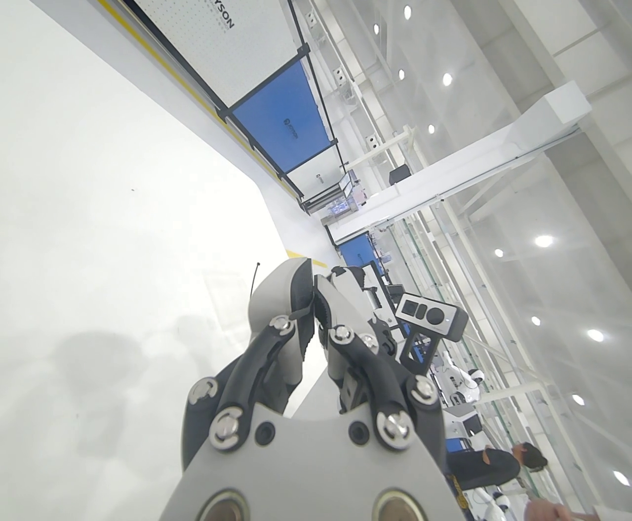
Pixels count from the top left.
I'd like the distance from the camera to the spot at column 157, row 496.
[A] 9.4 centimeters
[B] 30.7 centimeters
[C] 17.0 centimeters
C
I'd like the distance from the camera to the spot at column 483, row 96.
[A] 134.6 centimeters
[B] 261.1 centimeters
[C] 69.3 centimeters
B
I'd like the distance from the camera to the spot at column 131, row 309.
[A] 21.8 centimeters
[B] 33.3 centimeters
A
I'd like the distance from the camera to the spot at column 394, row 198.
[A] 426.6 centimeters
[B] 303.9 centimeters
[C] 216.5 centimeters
B
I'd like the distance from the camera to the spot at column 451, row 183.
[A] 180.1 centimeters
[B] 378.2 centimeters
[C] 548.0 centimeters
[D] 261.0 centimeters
D
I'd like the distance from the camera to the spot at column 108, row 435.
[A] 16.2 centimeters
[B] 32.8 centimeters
A
